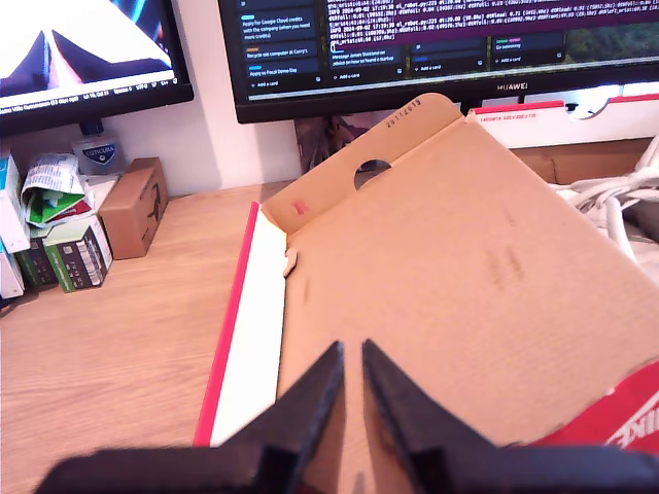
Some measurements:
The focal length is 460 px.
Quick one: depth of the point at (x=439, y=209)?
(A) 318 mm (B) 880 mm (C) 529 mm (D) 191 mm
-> A
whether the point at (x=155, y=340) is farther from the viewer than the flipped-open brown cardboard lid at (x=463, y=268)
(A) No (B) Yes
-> B
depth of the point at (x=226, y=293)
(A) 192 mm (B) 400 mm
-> B
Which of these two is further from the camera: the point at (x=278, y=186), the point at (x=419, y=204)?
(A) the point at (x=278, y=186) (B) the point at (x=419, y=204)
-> A
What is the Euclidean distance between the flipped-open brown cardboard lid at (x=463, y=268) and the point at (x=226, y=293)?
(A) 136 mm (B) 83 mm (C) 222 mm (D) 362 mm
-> C
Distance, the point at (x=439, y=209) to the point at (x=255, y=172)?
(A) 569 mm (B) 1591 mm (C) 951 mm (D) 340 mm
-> D
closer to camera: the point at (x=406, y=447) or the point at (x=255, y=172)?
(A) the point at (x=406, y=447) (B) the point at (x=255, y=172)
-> A
